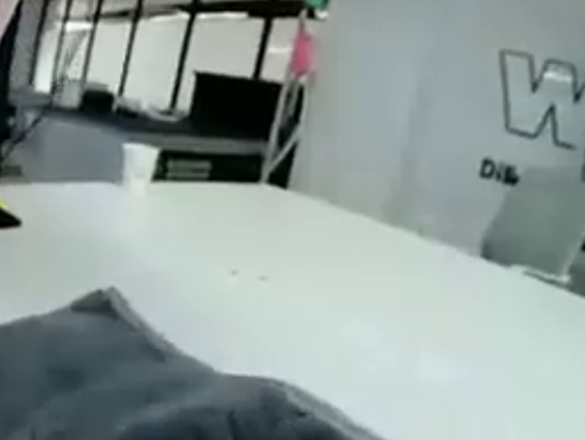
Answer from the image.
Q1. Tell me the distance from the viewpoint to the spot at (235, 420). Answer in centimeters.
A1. 19.3

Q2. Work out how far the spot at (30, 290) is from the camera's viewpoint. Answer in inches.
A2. 15.7

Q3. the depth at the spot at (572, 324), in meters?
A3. 0.670

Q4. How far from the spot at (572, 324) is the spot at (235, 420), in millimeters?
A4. 679

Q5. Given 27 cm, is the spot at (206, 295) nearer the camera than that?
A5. no

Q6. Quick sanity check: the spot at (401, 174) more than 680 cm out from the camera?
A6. no

